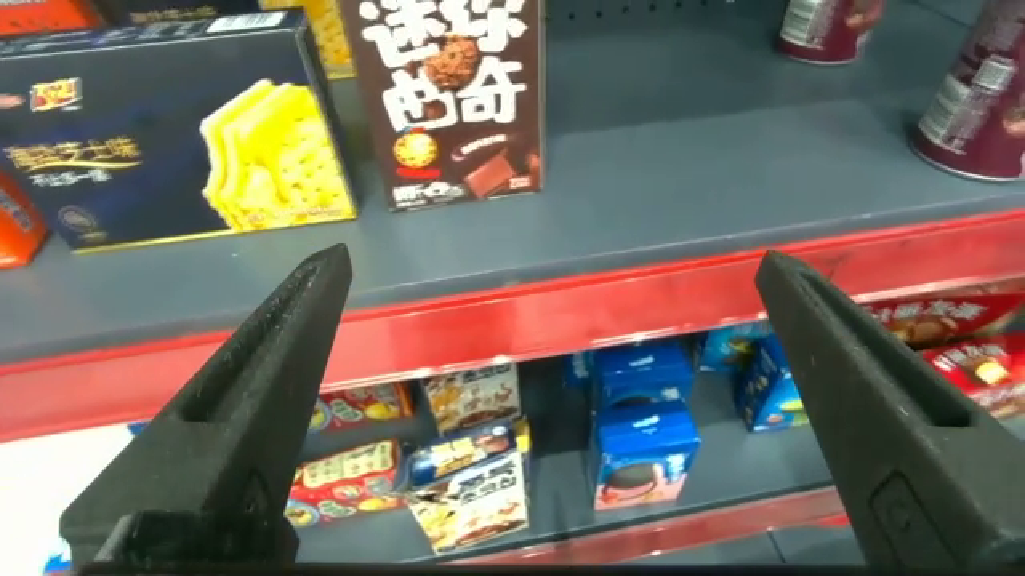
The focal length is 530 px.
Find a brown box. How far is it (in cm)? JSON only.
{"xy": [446, 55], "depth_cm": 24.4}
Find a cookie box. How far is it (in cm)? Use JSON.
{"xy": [646, 447], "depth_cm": 49.7}
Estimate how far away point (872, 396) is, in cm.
8.4
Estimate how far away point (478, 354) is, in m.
0.272
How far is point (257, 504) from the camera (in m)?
0.080
